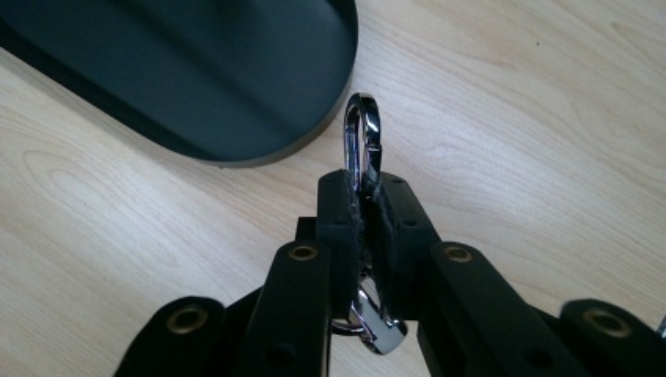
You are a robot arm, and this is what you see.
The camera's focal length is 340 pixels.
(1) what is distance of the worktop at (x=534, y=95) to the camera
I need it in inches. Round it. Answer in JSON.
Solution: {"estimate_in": 9}
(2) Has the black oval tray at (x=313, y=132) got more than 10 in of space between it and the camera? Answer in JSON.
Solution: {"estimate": false}
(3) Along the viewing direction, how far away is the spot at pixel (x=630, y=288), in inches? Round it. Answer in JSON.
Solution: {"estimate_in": 8}
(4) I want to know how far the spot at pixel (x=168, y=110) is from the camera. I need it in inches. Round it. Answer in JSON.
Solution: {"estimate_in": 9}
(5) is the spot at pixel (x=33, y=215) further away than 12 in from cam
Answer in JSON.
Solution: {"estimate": false}
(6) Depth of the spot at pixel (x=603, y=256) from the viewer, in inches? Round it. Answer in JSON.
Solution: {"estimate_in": 9}
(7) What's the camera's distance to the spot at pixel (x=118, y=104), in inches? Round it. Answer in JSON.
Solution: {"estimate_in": 9}
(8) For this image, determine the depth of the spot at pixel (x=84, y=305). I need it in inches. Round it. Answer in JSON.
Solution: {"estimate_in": 8}
